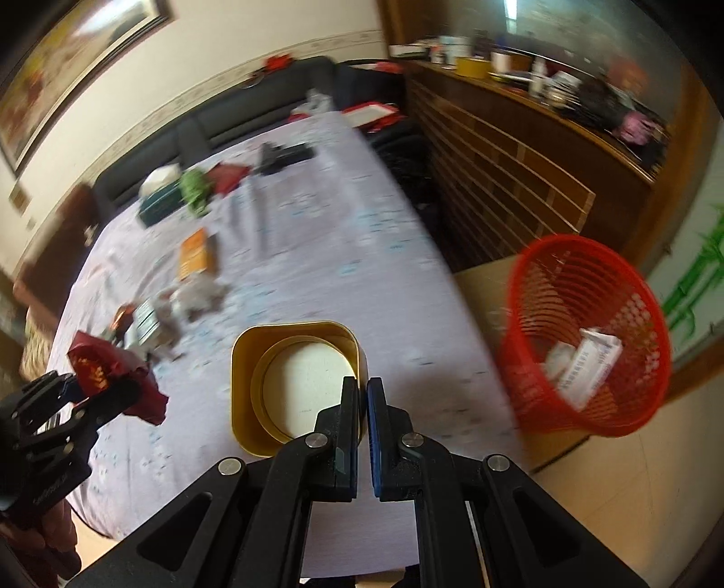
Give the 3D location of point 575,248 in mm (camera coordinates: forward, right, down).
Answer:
(226, 236, -69)

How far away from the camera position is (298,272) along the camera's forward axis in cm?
31.4

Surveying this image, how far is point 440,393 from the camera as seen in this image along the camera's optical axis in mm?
213

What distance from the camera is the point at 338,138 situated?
49.3cm

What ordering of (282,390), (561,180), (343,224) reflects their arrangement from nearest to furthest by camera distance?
1. (282,390)
2. (343,224)
3. (561,180)

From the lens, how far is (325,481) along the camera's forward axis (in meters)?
0.07

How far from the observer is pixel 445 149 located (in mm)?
807

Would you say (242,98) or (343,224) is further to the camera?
(242,98)

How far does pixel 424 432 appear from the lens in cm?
19.9

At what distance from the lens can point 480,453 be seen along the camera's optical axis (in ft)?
0.59

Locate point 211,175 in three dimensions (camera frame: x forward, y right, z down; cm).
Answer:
(50.0, -32.0, -30.3)

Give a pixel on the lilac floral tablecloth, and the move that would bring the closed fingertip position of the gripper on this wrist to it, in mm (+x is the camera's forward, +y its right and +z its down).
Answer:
(317, 235), offset (212, -51, -134)

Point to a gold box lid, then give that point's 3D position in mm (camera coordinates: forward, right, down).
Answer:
[294, 376], at (135, -31, 32)

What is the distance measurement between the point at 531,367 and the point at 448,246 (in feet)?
3.42

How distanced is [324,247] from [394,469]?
291 millimetres

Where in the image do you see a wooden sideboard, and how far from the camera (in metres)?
(521, 149), 0.471 metres

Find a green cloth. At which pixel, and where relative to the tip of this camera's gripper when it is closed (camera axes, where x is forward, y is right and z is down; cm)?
(197, 190), offset (31.9, -31.8, -27.9)

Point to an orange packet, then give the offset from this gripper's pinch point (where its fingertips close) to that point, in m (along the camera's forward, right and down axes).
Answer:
(197, 253), offset (0.215, -0.228, -0.120)

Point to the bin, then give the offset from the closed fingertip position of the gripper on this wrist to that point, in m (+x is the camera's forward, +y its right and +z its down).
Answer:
(584,335), offset (0.134, 0.285, -0.008)

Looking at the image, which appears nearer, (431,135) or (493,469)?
(493,469)

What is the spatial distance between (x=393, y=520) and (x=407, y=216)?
32.4 cm

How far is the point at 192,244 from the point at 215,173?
0.26 meters

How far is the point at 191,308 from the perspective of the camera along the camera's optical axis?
30.3 cm
